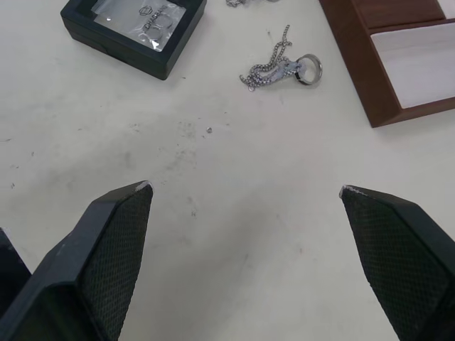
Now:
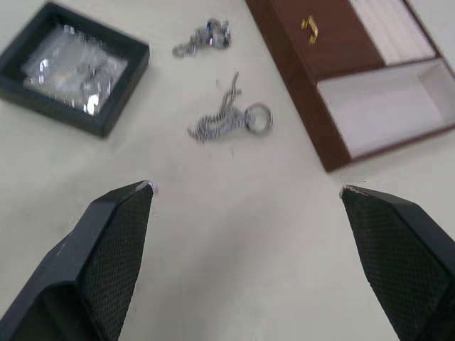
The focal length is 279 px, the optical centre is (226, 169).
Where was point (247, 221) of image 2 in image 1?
[294, 164]
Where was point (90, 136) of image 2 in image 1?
[151, 76]
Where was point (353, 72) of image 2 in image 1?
[410, 25]
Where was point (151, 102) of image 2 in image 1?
[206, 47]
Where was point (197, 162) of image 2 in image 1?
[249, 106]
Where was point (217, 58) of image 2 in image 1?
[270, 9]
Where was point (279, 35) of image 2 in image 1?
out of view
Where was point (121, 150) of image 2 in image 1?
[179, 90]
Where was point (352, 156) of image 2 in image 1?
[402, 110]
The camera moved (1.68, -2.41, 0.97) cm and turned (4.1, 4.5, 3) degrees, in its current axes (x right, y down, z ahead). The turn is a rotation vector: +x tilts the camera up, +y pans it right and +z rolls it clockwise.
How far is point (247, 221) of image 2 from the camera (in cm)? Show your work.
Same point in image 1: (294, 164)
Lens distortion: small
With the camera's turn undone = (294, 164) rotated by (-4.1, -4.5, -3) degrees = (271, 181)
Disparity in y = 181 − 221 = -40 px
Pixels from centre = 181 − 169 = 12 px
Depth = (focal length × move down − pixels from centre × move ahead) / disparity = (279 × (-2.41) − 12 × 0.97) / (-40) = (-672.39 − 11.64) / (-40) = -684.03 / (-40) = 17.1 cm
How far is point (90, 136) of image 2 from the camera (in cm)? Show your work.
Same point in image 1: (151, 76)
Lens distortion: small
With the camera's turn undone = (151, 76) rotated by (-4.1, -4.5, -3) degrees = (124, 100)
Disparity in y = 100 − 136 = -36 px
Pixels from centre = 100 − 169 = -69 px
Depth = (focal length × move down − pixels from centre × move ahead) / disparity = (279 × (-2.41) − (-69) × 0.97) / (-36) = (-672.39 − (-66.93)) / (-36) = -605.46 / (-36) = 16.8 cm
